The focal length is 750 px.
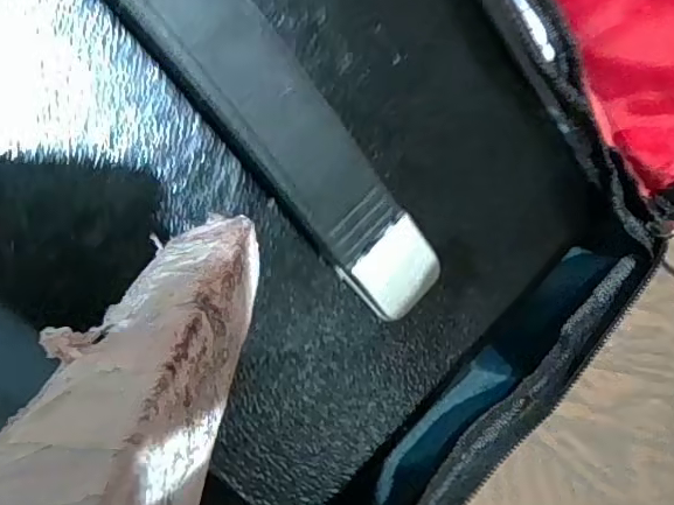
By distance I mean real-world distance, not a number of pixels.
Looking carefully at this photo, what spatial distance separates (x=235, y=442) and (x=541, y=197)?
0.14 m

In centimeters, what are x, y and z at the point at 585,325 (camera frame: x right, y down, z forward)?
(9.2, 2.7, 26.7)

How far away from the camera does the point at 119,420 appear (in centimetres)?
8.4

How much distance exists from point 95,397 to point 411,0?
19.2 cm

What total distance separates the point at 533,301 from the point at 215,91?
13.8cm

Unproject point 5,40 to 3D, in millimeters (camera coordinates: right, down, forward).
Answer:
(-77, -50, 200)

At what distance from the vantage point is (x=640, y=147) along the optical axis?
266mm

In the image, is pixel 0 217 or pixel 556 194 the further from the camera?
pixel 556 194

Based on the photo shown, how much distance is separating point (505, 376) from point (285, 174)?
0.11 meters

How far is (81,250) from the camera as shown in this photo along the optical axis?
212mm

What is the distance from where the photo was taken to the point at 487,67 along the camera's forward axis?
261 millimetres

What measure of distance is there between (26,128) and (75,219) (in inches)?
0.97

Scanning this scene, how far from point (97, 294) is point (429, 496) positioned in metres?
0.12

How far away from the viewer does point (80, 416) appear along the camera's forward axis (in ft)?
0.28

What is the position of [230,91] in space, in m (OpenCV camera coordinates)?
(-0.028, -0.044, 0.218)

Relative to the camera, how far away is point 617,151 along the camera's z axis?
0.881 feet

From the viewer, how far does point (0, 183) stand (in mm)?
203

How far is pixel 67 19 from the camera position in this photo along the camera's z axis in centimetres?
20.4

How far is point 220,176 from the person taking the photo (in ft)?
0.74
